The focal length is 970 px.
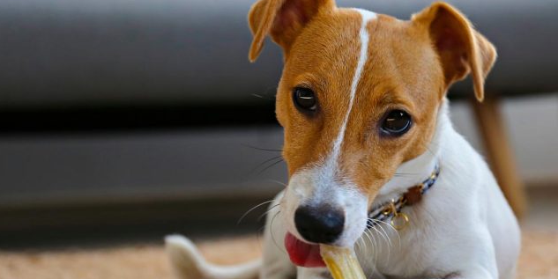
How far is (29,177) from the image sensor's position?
371 cm

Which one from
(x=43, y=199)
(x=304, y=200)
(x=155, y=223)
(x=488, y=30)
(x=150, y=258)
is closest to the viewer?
(x=304, y=200)

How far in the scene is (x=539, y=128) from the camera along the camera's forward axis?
4343 mm

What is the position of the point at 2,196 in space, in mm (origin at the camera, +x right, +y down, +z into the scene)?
(-1036, 216, 3711)

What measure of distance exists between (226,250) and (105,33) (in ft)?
1.87

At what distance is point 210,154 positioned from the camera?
3954mm

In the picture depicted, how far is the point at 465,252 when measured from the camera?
3.72ft

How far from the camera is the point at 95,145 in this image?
3791 mm

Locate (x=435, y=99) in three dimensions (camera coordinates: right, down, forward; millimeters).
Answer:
(185, -47, 1135)

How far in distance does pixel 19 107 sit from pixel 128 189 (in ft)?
5.28

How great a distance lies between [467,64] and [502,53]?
1441mm

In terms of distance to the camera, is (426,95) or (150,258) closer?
(426,95)

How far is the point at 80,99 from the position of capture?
90.6 inches

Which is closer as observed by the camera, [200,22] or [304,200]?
[304,200]

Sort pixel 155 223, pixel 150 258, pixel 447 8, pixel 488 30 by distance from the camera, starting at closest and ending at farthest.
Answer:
pixel 447 8 → pixel 150 258 → pixel 488 30 → pixel 155 223

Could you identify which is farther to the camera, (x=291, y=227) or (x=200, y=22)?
(x=200, y=22)

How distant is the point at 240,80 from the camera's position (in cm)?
239

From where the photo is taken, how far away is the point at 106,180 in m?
3.82

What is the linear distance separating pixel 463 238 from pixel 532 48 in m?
1.62

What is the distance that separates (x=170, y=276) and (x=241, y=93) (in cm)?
70

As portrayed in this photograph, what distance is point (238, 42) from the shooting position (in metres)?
2.36

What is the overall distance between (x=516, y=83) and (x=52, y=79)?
1.25 metres

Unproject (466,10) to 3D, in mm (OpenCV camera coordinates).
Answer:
(493, -341, 2521)
